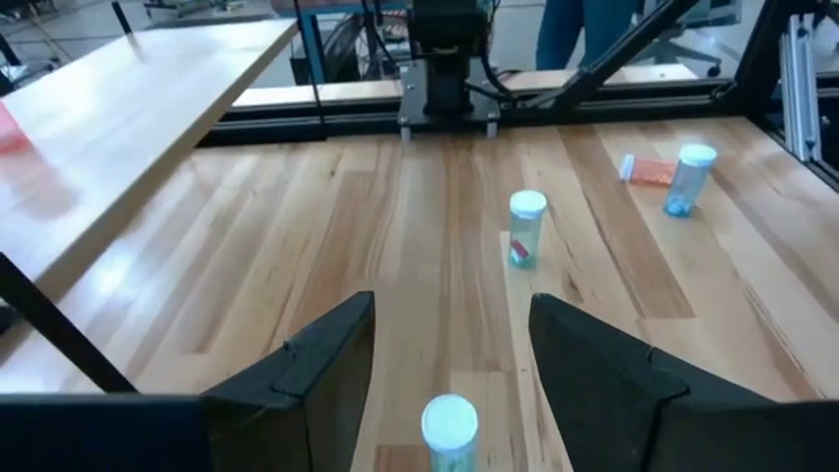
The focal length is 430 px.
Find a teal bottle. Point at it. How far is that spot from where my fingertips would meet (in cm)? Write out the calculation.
Where the fingertips would meet: pixel (461, 313), depth ≈ 11.0 cm
Teal bottle: pixel (450, 428), depth ≈ 19.4 cm
Forward = object depth − fingertip depth = 19.4 − 11.0 = 8.4 cm
Right of the fingertips ≈ 0.3 cm
Down from the fingertips ≈ 6.7 cm
Straight-line distance = √(forward² + right² + down²) = √(8.4² + 0.3² + 6.7²) = 10.7 cm
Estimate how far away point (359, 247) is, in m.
0.388
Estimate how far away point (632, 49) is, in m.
0.465
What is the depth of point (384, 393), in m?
0.276
